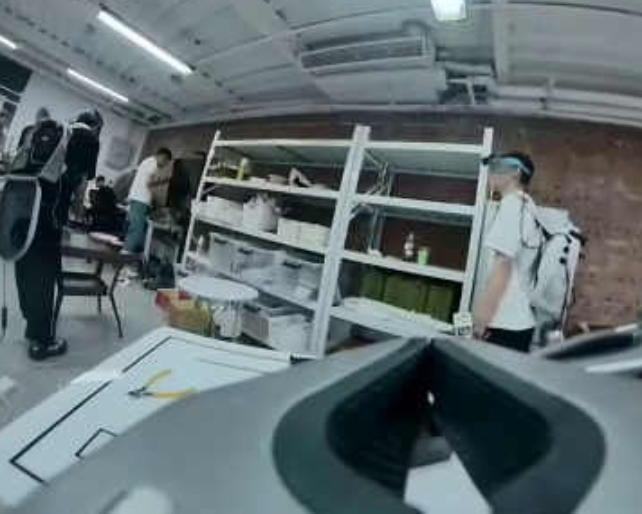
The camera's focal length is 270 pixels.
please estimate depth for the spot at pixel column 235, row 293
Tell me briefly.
It's 1.79 meters away.
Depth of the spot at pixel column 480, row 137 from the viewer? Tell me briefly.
I'd say 1.98 meters.
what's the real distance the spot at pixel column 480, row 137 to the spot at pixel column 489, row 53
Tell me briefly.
Estimated: 0.78 meters.
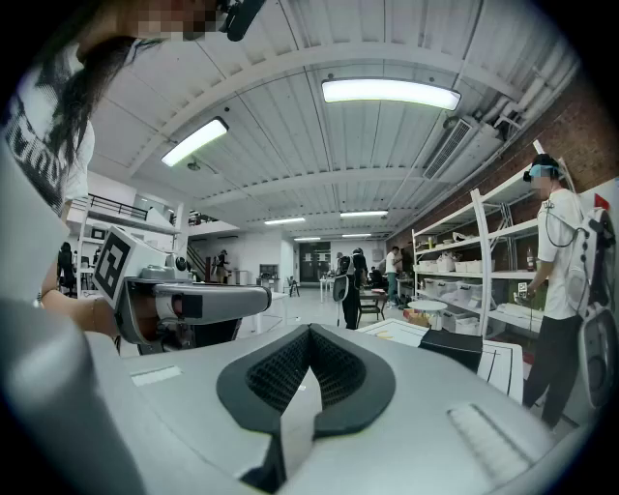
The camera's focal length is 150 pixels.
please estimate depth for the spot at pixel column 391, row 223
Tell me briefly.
It's 5.15 meters away.
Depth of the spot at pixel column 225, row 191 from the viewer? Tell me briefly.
I'd say 3.05 meters.
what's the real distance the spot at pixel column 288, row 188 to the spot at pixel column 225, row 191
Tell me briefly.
Estimated: 1.59 meters.
